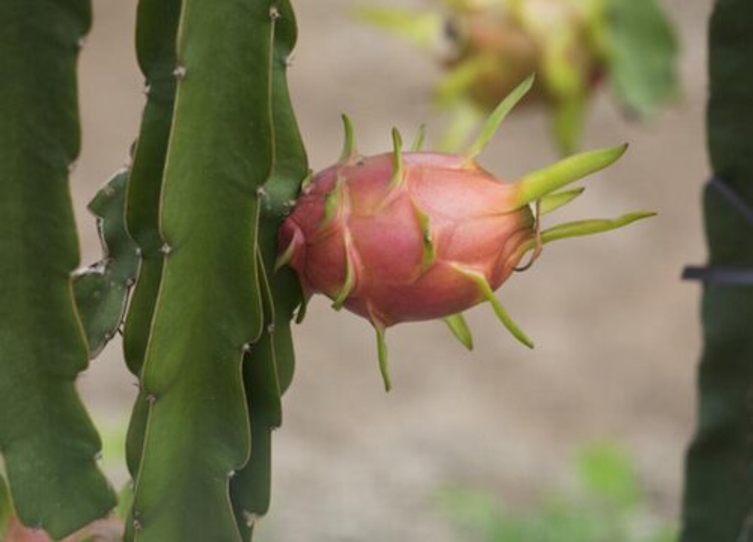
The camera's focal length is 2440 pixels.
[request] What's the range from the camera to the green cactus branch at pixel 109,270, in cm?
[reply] 109.6 centimetres
